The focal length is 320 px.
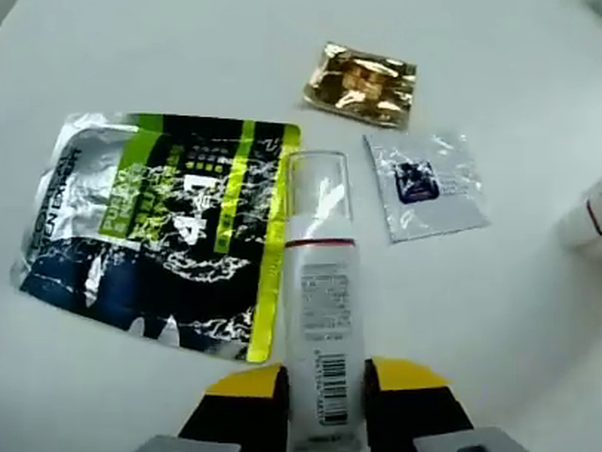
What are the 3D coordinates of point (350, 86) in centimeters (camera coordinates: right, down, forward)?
(2.9, -8.5, 17.6)

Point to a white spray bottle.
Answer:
[323,307]

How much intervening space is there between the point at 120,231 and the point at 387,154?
0.145m

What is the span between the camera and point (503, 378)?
12.3 cm

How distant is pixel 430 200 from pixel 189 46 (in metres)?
0.191

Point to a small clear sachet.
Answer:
[427,181]

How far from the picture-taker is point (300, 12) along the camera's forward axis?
0.205m

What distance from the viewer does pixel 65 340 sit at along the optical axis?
0.121 metres

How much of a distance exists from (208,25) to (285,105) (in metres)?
0.107

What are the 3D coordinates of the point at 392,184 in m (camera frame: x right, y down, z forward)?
(0.047, -0.021, 0.156)

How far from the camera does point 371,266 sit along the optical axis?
14.2 centimetres

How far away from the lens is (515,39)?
0.223 meters

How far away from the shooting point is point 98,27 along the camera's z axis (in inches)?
7.94

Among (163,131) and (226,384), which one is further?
(163,131)

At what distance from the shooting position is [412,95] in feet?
0.585

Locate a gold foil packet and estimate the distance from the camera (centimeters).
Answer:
(361, 83), 17.7 centimeters

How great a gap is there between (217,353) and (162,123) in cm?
12.5

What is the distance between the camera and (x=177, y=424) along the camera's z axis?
0.114m

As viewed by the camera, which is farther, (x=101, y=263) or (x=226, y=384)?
(x=101, y=263)

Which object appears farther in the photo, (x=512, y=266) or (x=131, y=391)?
(x=512, y=266)

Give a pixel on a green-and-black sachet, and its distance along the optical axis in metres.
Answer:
(157, 226), 0.141 metres
